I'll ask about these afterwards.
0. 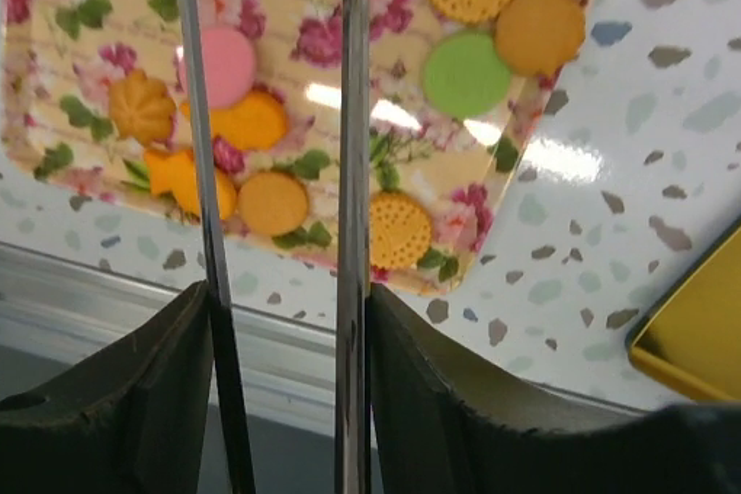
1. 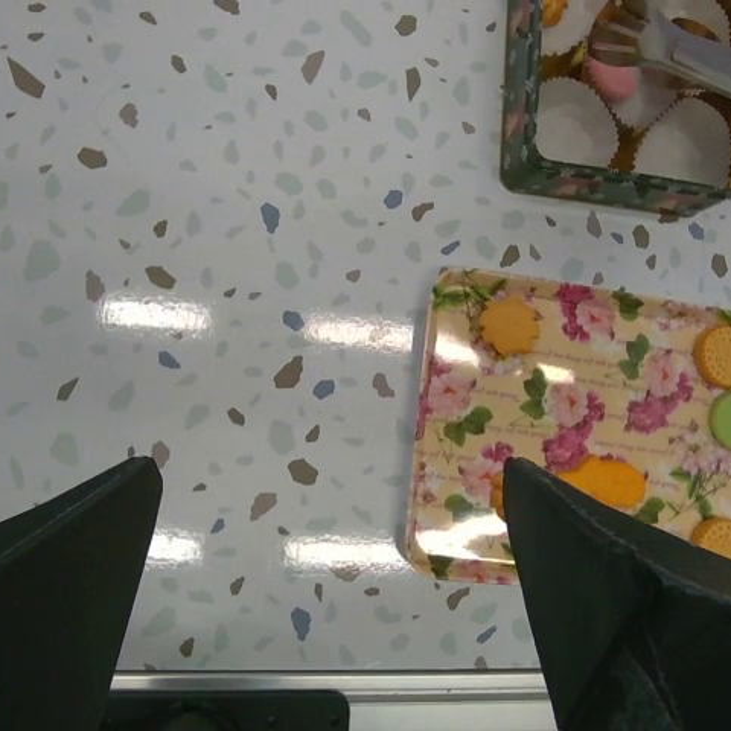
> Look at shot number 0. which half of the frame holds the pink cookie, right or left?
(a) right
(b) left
(b)
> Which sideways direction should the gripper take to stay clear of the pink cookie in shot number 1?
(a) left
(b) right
(a)
